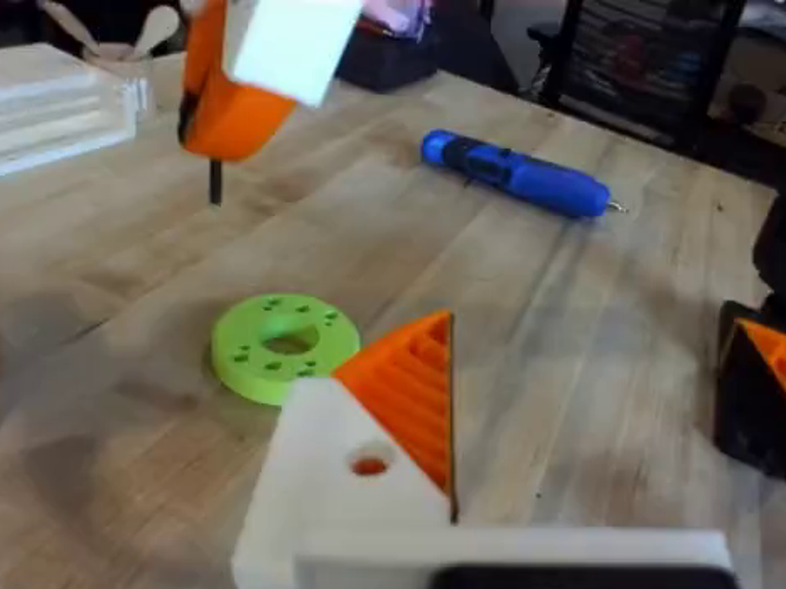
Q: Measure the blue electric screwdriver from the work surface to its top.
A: 1.6 in
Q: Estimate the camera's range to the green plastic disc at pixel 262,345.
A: 14.8 in
